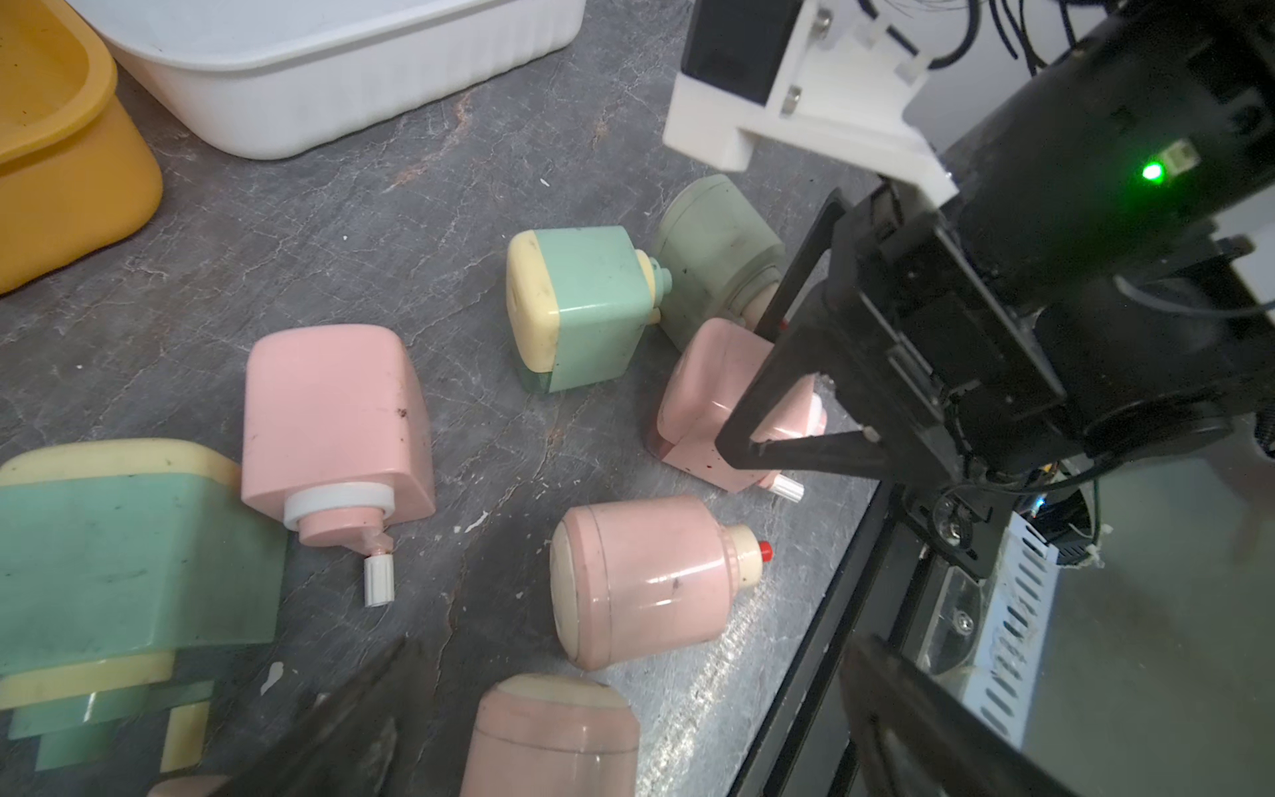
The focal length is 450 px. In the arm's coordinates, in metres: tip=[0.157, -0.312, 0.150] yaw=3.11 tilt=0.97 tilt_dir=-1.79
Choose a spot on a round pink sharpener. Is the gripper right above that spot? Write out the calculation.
Round pink sharpener: at (551, 738)
Going straight down, the gripper lands at: (583, 654)
Error right in the image ≈ -0.010 m
Error up in the image ≈ -0.020 m
Image right, in the arm's axes = (cos(yaw), sin(yaw)) = (cos(3.11), sin(3.11)) = (-1.000, 0.032)
Image up, in the arm's axes = (-sin(yaw), cos(yaw)) = (-0.032, -1.000)
Move = error right × image right + error up × image up = -0.010 × (-1.000, 0.032) + (-0.020) × (-0.032, -1.000) = (0.011, 0.020) m
Target = tip + move = (0.157, -0.312) + (0.011, 0.020) = (0.168, -0.292) m
Distance to move = √(0.011² + 0.020²) = 0.023 m
Lined up (within 0.02 m)? 0.023 ≥ 0.02, so no
